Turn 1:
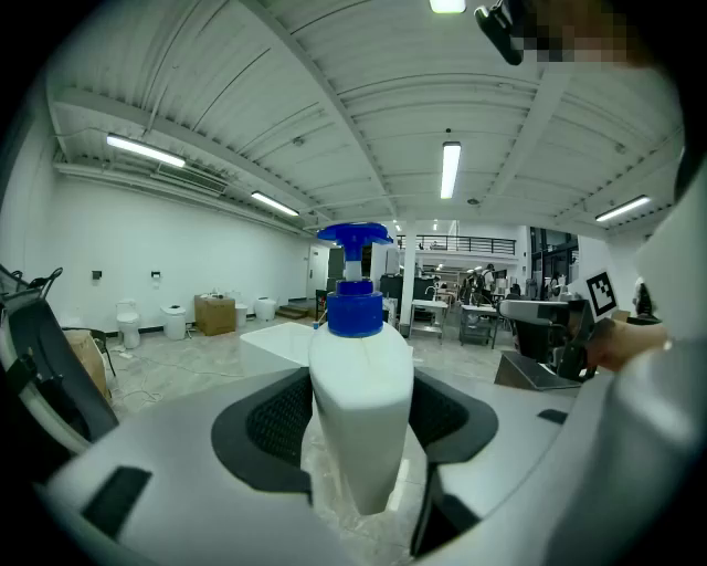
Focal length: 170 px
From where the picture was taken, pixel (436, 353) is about 2.73 metres away.
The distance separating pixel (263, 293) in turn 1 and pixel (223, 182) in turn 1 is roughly 2.99 metres.
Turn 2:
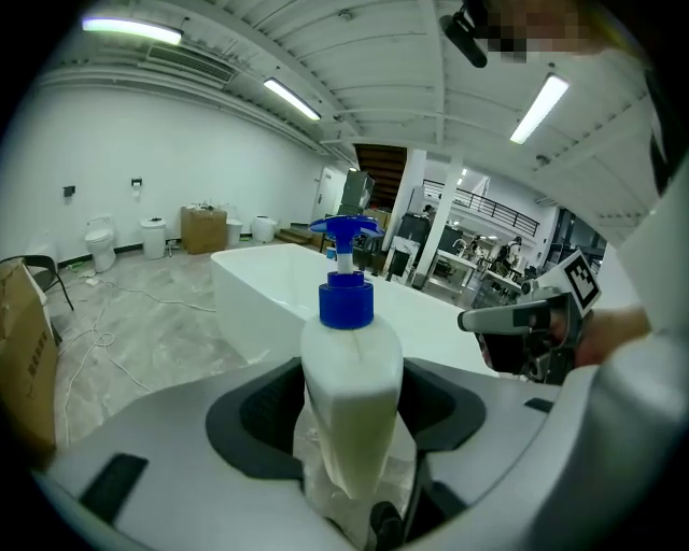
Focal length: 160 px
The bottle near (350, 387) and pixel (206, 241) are 3.03 metres apart.
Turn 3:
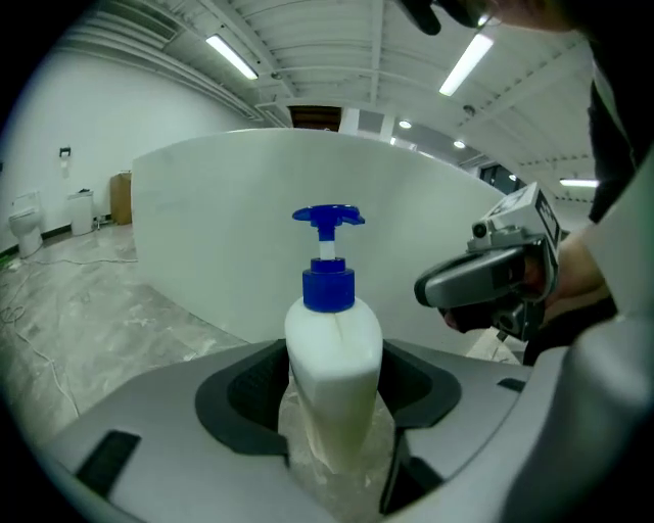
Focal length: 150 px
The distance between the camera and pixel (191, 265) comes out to 0.40 metres.
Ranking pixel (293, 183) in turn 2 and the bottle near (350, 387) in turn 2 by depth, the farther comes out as pixel (293, 183) in turn 2.
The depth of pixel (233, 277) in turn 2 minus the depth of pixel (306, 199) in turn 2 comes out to -3.99 metres.
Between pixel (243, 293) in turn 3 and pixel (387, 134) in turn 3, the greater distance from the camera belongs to pixel (387, 134) in turn 3.
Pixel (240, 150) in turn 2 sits 2.41 metres from the camera.
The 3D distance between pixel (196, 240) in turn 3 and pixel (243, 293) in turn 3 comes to 0.22 metres.
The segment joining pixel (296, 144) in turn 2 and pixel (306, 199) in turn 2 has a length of 1.61 metres.
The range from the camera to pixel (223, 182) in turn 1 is 2.29 metres.
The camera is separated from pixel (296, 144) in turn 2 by 3.44 metres.
